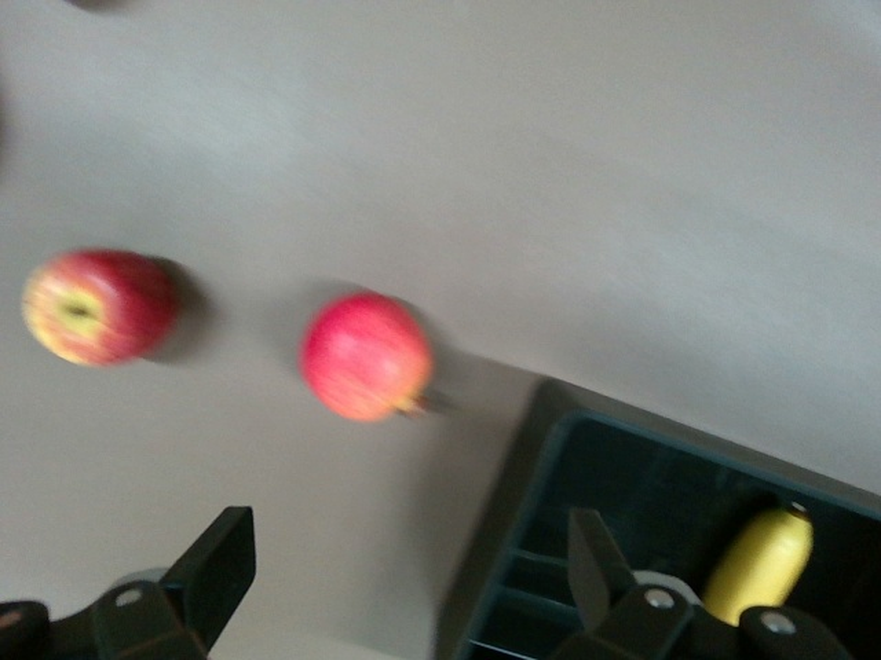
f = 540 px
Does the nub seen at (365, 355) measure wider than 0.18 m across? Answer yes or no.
no
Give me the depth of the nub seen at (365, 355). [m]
The picture puts the nub seen at (365, 355) at a depth of 0.301 m.
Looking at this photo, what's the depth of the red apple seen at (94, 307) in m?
Judging by eye, the red apple seen at (94, 307) is 0.301 m from the camera.
